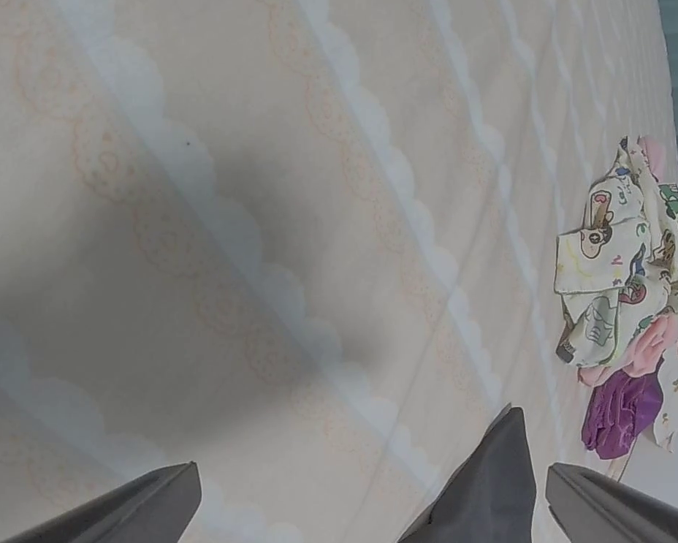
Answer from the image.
(1) Find the depth of the surface at (299, 238). Roughly is fine.
Solution: 14 cm.
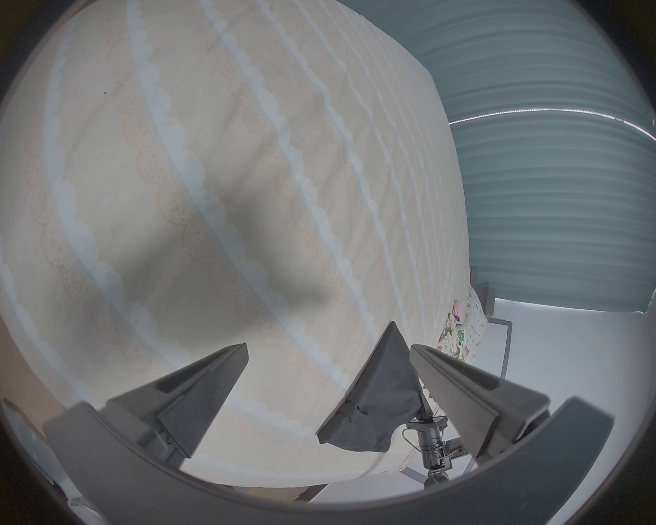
(2) Find the depth of the surface at (340, 268). Roughly is fine.
Solution: 18 cm.
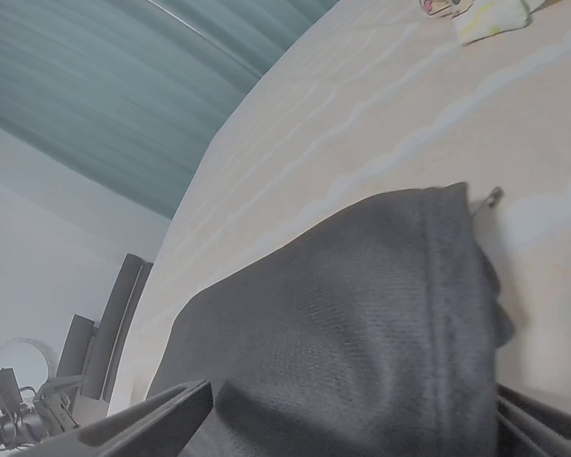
(3) Find the depth of the surface at (422, 53). Roughly is fine.
Solution: 17 cm.
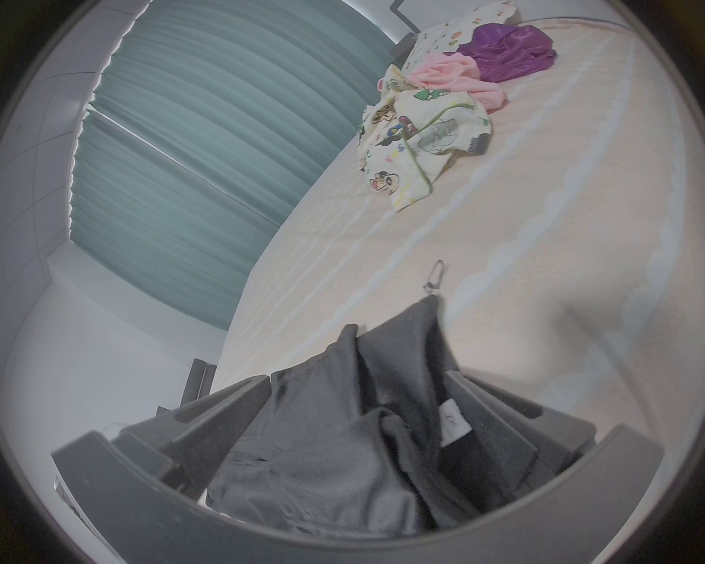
(4) Find the depth of the surface at (511, 288). Roughly is fine.
Solution: 9 cm.
